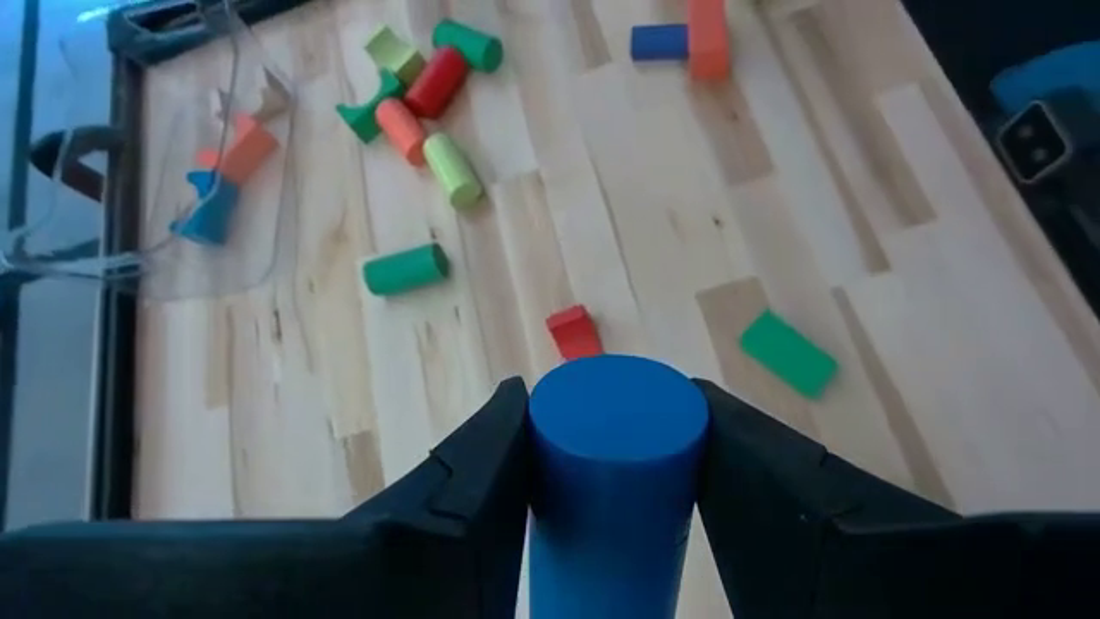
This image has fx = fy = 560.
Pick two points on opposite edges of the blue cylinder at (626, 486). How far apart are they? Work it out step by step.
Real size ≈ 2.6 cm
Endpoints: (536, 486), (697, 487)
Size in pixels = √((697 − 536)² + (487 − 486)²) = 161 px
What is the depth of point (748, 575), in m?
0.078
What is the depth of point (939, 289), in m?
0.373
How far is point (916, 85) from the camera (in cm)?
41.8
